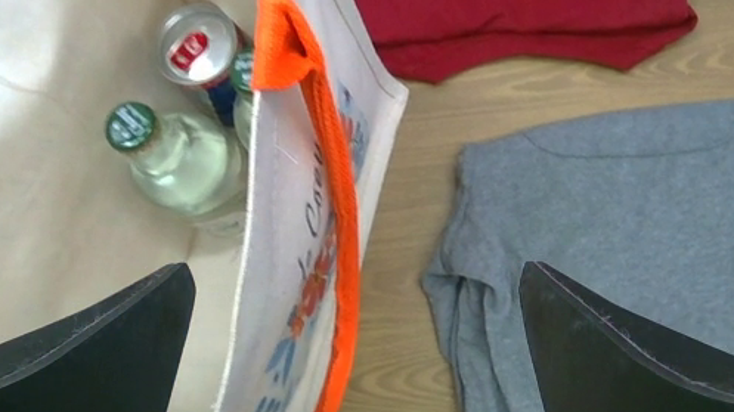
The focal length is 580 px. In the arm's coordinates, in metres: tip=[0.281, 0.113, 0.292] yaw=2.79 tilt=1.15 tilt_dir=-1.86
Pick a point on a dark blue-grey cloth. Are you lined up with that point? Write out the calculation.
Dark blue-grey cloth: pixel (686, 211)
Spot straight below the gripper: (421, 333)
Error right in the picture ~ 0.179 m
Error up in the picture ~ 0.074 m
Picture right, in the arm's axes = (cos(yaw), sin(yaw)) = (cos(2.79), sin(2.79)) = (-0.939, 0.344)
Picture up, in the arm's axes = (-sin(yaw), cos(yaw)) = (-0.344, -0.939)
Move = error right * picture right + error up * picture up = 0.179 * (-0.939, 0.344) + 0.074 * (-0.344, -0.939) = (-0.194, -0.008) m
New position = tip + move = (0.281, 0.113) + (-0.194, -0.008) = (0.087, 0.105) m
Length of the move = sqrt((-0.194)**2 + (-0.008)**2) = 0.194 m
Lined up (within 0.02 m)? 0.194 >= 0.02, so no
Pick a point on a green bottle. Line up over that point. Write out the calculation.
Green bottle: pixel (186, 161)
Spot straight below the gripper: (421, 333)
Error right in the picture ~ -0.121 m
Error up in the picture ~ 0.089 m
Picture right, in the arm's axes = (cos(yaw), sin(yaw)) = (cos(2.79), sin(2.79)) = (-0.939, 0.344)
Picture up, in the arm's axes = (-sin(yaw), cos(yaw)) = (-0.344, -0.939)
Move = error right * picture right + error up * picture up = -0.121 * (-0.939, 0.344) + 0.089 * (-0.344, -0.939) = (0.083, -0.125) m
New position = tip + move = (0.281, 0.113) + (0.083, -0.125) = (0.364, -0.012) m
Length of the move = sqrt(0.083**2 + (-0.125)**2) = 0.150 m
Lined up before moving (within 0.02 m)? 0.150 >= 0.02, so no
